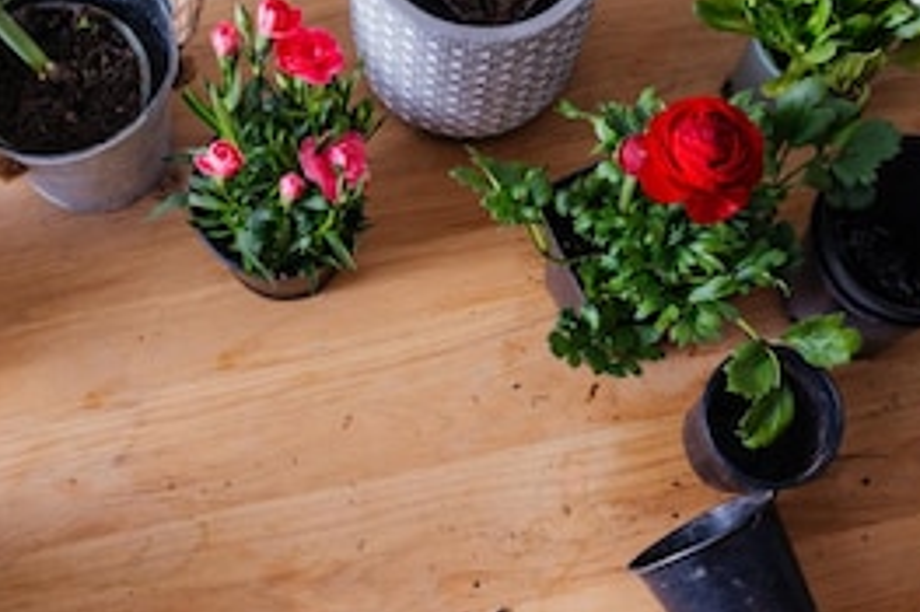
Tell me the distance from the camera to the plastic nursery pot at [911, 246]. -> Somewhere near 985 mm.
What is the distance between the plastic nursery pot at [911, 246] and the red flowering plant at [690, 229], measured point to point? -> Roughly 177 mm in a straight line.
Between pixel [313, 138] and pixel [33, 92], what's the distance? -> That's roughly 160 mm.
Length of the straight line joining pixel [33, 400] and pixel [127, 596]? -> 122 mm
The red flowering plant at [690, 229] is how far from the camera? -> The camera is 874 mm from the red flowering plant at [690, 229].
